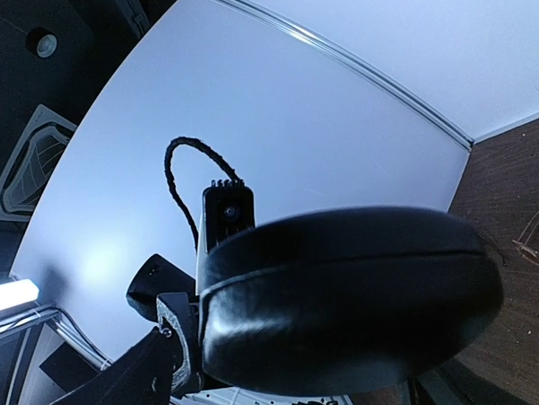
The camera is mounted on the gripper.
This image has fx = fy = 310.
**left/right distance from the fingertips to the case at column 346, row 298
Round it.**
1 cm to the right, approximately.

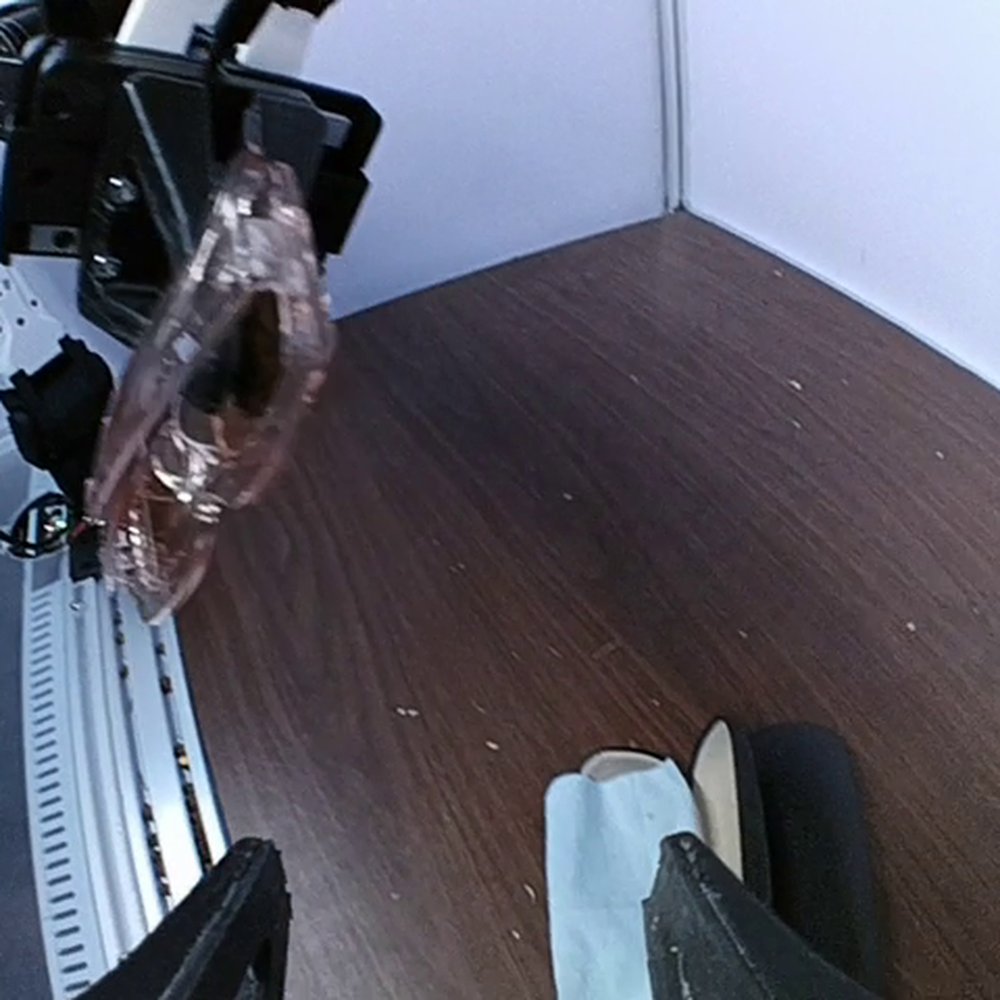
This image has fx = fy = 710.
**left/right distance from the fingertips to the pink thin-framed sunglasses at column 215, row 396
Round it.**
4 cm to the left, approximately.

